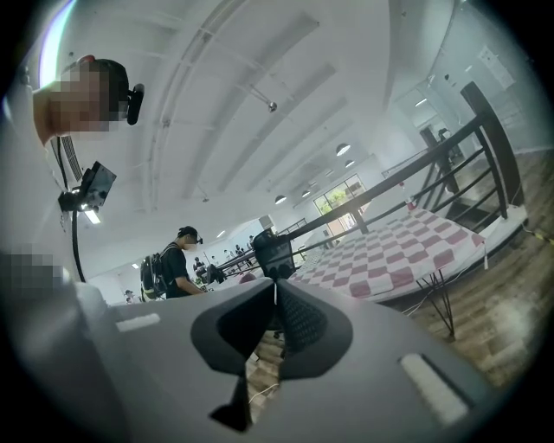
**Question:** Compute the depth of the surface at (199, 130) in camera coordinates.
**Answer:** 2.42 metres

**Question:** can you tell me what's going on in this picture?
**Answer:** it's a tilted fisheye view from a gripper in a big white room, with people wearing head-mounted gear, dark railings and a checkered cloth on a raised surface.

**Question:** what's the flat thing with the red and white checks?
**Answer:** it's a checkered cloth spread over a surface.

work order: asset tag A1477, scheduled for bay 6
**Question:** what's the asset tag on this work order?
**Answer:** it's A1477

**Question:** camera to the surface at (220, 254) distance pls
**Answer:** 5.08 metres

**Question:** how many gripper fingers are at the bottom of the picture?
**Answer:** there are two gripper fingers.

